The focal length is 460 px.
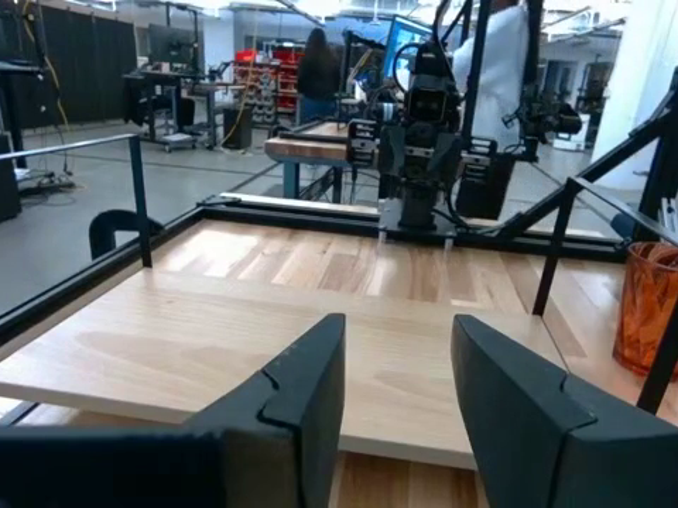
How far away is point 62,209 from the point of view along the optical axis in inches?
125.79

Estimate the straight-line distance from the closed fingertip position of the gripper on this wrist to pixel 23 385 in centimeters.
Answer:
30.1

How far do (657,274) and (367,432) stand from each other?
30.1cm

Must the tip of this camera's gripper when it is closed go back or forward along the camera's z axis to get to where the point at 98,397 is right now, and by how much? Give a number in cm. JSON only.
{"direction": "forward", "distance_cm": 18.8}

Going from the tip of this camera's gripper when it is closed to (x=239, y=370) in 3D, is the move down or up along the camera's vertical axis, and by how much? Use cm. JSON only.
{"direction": "down", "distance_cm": 6.5}

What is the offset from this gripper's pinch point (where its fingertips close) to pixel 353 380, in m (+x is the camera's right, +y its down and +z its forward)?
(-0.005, 0.072, 0.223)

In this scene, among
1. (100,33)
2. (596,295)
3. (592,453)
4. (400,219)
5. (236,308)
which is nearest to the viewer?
(592,453)

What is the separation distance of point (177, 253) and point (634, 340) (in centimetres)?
55.5

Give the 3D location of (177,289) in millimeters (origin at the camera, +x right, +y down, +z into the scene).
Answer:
(-158, 35, 459)

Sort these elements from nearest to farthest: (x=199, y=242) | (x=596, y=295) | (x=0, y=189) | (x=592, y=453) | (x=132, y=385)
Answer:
(x=592, y=453)
(x=132, y=385)
(x=596, y=295)
(x=199, y=242)
(x=0, y=189)

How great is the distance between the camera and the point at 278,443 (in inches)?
2.00

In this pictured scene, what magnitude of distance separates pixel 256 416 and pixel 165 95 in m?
4.573

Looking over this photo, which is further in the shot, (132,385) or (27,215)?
(27,215)

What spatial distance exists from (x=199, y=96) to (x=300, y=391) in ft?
15.033

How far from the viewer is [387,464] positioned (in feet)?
0.997

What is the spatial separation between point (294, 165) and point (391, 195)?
1038mm

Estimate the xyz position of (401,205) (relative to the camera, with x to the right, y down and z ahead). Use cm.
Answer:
(10.5, -8.1, 75.4)

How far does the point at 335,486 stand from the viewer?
28.8 centimetres

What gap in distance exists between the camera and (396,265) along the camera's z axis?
62.9 cm

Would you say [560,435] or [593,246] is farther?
[593,246]

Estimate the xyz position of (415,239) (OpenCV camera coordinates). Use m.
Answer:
(0.124, -0.024, 0.727)

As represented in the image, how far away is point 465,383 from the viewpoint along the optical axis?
0.304 ft

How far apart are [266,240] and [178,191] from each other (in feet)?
8.272

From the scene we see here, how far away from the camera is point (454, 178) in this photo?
0.575 metres

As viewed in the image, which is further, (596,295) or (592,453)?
(596,295)

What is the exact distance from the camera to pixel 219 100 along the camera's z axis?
417.2 cm

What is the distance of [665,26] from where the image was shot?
2.835 metres
